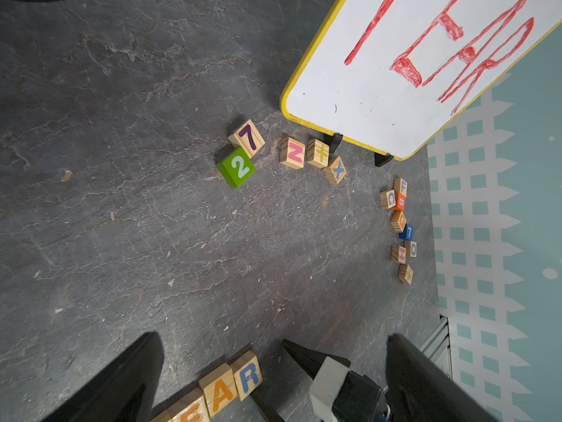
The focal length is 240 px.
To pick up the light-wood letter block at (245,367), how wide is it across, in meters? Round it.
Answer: Something like 0.03 m.
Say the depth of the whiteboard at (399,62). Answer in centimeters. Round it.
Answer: 28 cm from the camera.
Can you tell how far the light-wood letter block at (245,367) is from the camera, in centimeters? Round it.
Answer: Estimated at 25 cm.
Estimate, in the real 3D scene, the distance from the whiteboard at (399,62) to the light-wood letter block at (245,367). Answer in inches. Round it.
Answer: About 14 in, straight-line.
